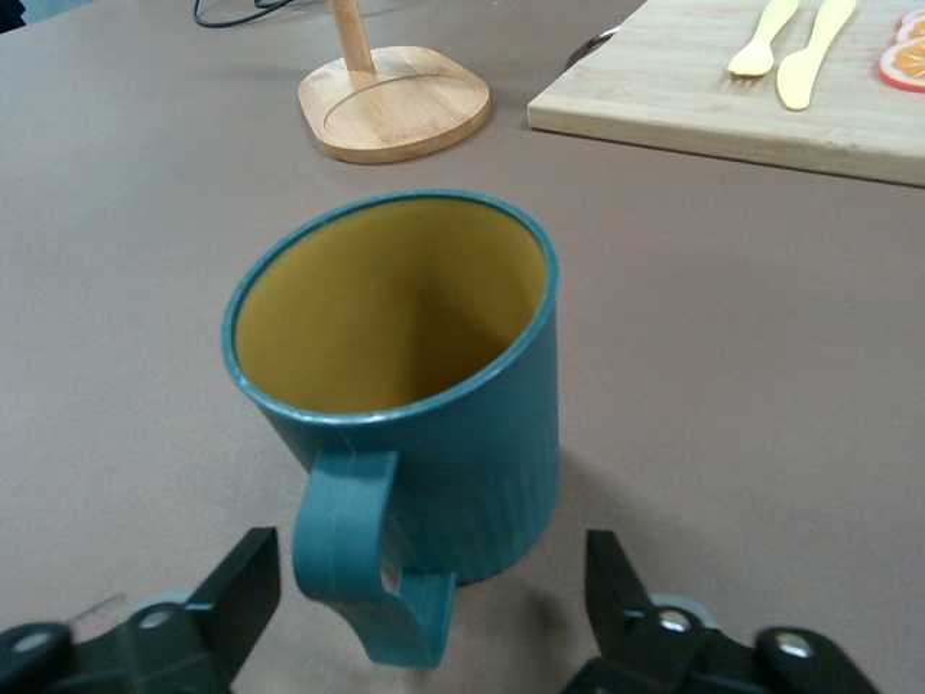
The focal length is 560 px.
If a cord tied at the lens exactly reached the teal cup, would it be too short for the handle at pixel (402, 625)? No.
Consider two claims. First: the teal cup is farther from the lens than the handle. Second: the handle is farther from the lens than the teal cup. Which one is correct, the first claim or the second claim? The first claim.
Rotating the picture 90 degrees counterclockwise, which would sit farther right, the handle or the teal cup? The handle.
